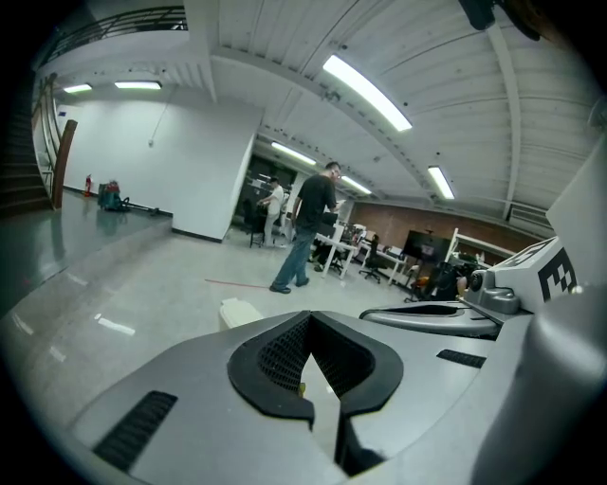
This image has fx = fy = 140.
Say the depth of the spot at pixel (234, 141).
2222 mm
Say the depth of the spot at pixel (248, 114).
2135 mm
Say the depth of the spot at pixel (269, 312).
1338 mm
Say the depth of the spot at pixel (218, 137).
2074 mm
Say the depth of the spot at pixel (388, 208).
4852 mm
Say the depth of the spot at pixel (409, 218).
4119 mm
